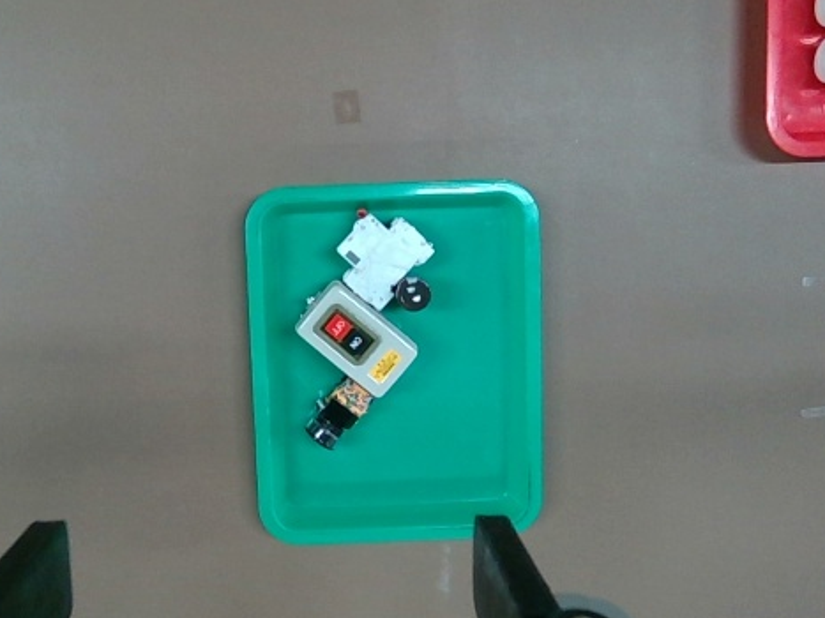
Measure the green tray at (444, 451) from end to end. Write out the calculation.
Physical size ≈ 33.0 cm
Endpoints: (390, 185), (405, 539)
Size in pixels = √((405 - 390)² + (539 - 185)²) = 354 px
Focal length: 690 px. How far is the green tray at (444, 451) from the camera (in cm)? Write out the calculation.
Depth = focal length · physical size / size in pixels = 690 · 33.0 / 354 = 64.3 cm
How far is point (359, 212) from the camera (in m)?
0.608
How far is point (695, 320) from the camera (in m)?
0.647
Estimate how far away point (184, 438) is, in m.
0.656
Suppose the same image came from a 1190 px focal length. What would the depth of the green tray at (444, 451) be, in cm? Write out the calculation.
Depth = focal length · physical size / size in pixels = 1190 · 33.0 / 354 = 110.9 cm
